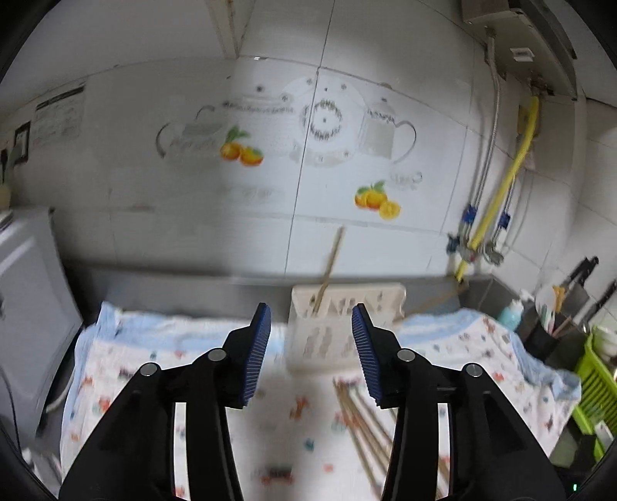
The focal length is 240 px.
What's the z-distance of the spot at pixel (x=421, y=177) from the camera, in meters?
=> 0.402 meters
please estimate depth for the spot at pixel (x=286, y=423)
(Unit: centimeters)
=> 26.9 centimeters
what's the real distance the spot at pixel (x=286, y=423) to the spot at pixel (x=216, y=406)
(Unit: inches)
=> 11.6 inches
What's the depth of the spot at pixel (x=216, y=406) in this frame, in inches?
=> 2.1 inches
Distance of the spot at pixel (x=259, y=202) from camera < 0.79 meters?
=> Yes
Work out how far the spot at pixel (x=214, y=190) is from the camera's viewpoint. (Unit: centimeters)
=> 33.3 centimeters
